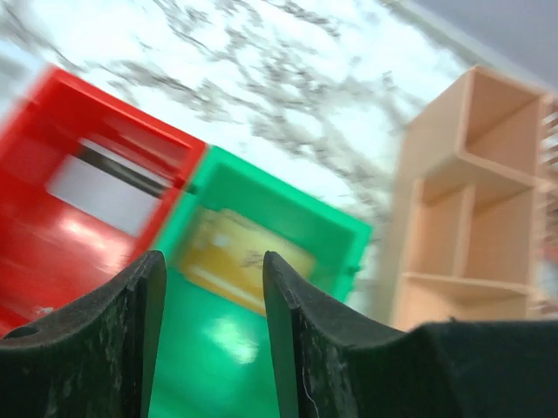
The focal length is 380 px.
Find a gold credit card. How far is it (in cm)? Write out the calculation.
Location: (230, 241)
Endpoints: (227, 298), (262, 227)
Size in pixels = sqrt((262 - 227)^2 + (298 - 227)^2) = 79 px
Actual size ≈ 6.2 cm
Distance = focal length * actual size / size in pixels = 380 * 6.2 / 79 = 29.8 cm
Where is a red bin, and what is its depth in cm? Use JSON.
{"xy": [15, 252], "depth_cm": 28.4}
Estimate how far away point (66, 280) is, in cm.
28.3
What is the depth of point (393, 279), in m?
0.289
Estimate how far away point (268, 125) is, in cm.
34.7
